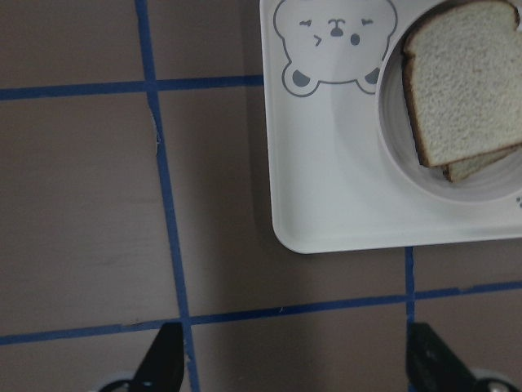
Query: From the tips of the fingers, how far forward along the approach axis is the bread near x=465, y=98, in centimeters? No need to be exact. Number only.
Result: 21
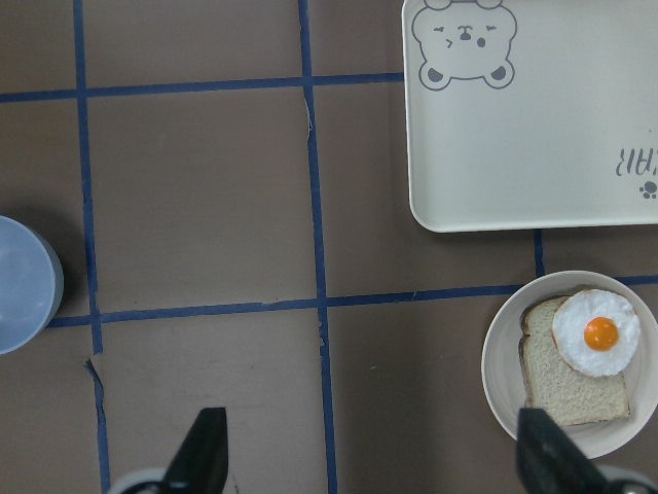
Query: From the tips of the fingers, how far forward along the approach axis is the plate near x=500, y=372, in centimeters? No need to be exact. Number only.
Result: 34
